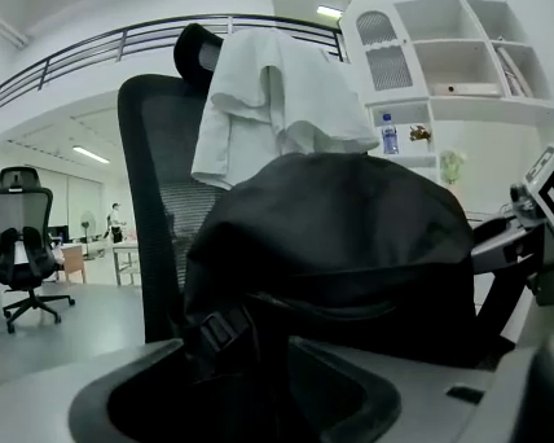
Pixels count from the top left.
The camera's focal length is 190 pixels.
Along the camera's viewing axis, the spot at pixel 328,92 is twenty-eight centimetres out.
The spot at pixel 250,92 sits twenty-five centimetres from the camera.
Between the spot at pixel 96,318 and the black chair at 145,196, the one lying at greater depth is the spot at pixel 96,318.
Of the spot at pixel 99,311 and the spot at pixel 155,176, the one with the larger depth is the spot at pixel 99,311.
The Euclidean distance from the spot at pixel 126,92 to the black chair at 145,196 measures twenty centimetres.
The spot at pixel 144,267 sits seventeen centimetres from the camera.
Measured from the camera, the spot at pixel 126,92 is twenty-three centimetres away.
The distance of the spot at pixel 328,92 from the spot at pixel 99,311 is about one hundred eighty-eight centimetres.
